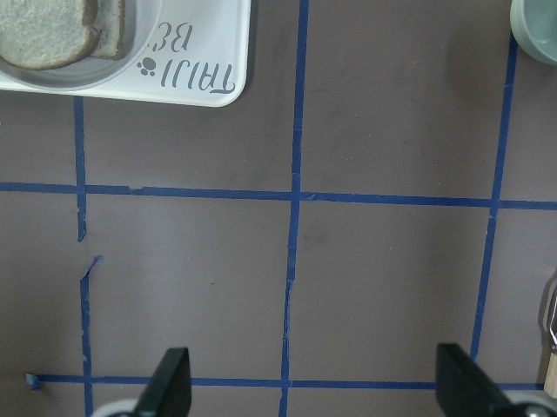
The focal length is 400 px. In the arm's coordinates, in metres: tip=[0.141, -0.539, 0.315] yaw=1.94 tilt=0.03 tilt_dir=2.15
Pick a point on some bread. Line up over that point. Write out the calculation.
Bread: at (109, 22)
Spot straight below the gripper: (282, 229)
Offset right in the picture: about -0.158 m
Offset up in the picture: about 0.211 m
Picture right, in the arm's axes = (cos(yaw), sin(yaw)) = (cos(1.94), sin(1.94)) = (-0.361, 0.933)
Picture up, in the arm's axes = (-sin(yaw), cos(yaw)) = (-0.933, -0.361)
Move = offset right * picture right + offset up * picture up = -0.158 * (-0.361, 0.933) + 0.211 * (-0.933, -0.361) = (-0.140, -0.224) m
Goal = tip + move = (0.141, -0.539) + (-0.140, -0.224) = (0.001, -0.763) m
Distance to move = sqrt((-0.140)^2 + (-0.224)^2) = 0.264 m
Lined up already (within 0.02 m)? 0.264 >= 0.02, so no
